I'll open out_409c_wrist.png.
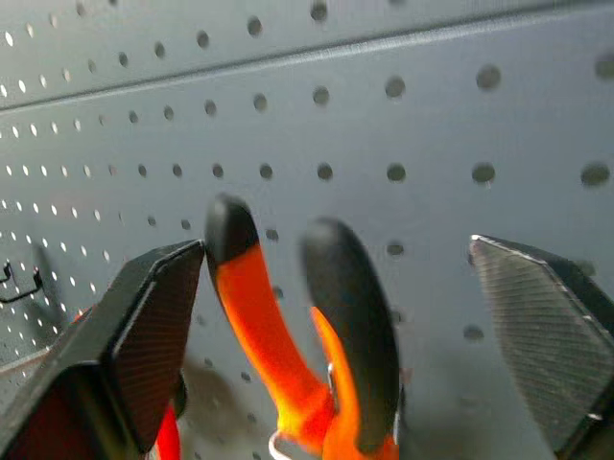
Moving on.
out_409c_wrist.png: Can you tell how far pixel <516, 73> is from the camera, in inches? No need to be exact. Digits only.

4

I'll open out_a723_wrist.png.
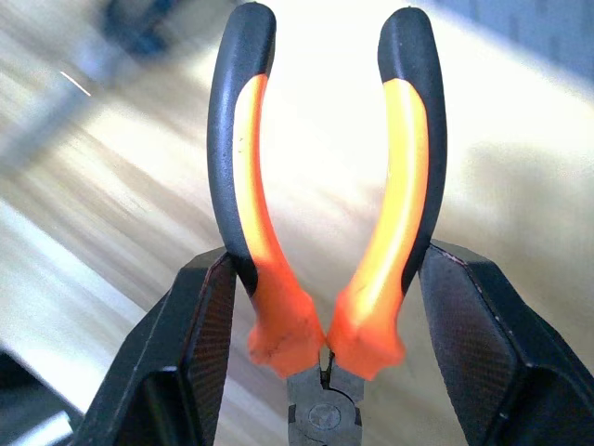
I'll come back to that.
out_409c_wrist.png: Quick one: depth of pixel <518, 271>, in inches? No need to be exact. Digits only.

3

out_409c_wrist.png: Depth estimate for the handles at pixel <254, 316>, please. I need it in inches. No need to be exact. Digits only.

4

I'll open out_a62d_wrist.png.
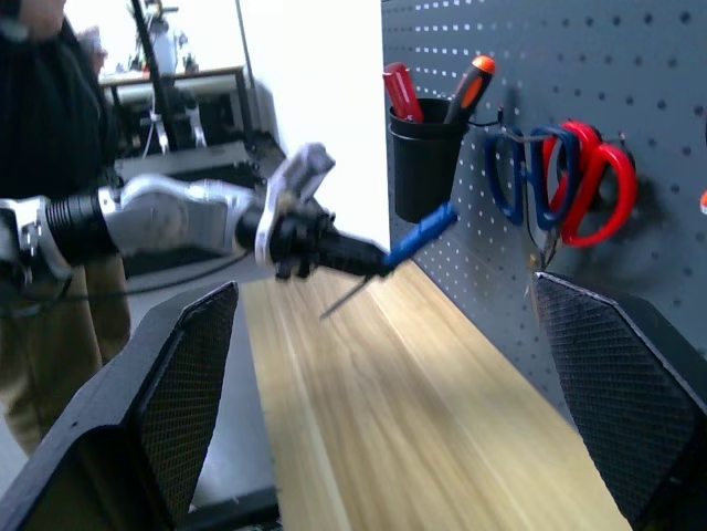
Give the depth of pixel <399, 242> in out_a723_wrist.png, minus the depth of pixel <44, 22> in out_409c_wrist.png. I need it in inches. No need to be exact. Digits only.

-5

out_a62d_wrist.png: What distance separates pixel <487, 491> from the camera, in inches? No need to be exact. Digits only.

15

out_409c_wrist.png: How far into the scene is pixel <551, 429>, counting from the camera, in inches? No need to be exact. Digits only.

3

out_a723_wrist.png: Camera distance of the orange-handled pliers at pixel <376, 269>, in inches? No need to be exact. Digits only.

3

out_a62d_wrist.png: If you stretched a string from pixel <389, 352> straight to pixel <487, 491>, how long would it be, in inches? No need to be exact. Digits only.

8

